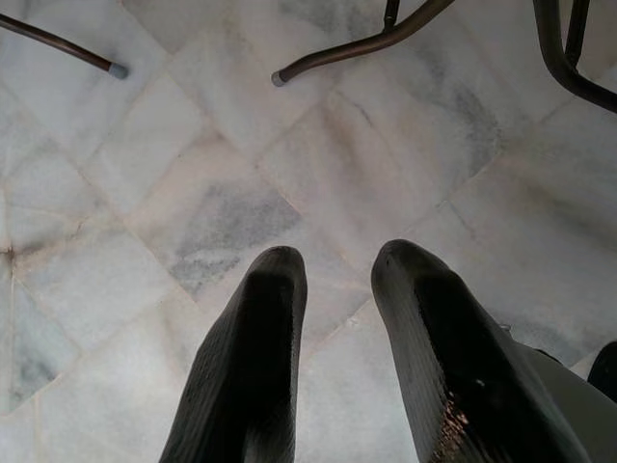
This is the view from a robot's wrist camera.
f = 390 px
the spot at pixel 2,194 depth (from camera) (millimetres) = 801
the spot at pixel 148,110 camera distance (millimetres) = 755
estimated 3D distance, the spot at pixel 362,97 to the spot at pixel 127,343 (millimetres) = 616
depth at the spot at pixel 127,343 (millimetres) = 719
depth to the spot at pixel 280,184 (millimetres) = 695
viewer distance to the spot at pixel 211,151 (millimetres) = 721
